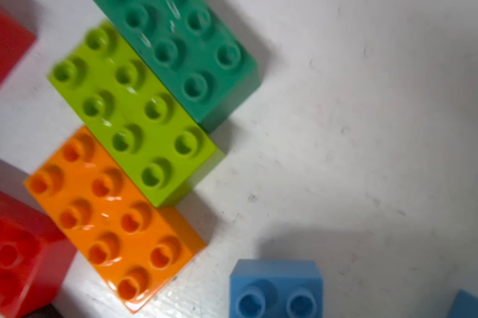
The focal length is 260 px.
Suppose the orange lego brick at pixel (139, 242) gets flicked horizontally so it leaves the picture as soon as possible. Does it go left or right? left
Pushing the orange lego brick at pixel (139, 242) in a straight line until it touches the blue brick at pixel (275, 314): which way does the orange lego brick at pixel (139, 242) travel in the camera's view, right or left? right
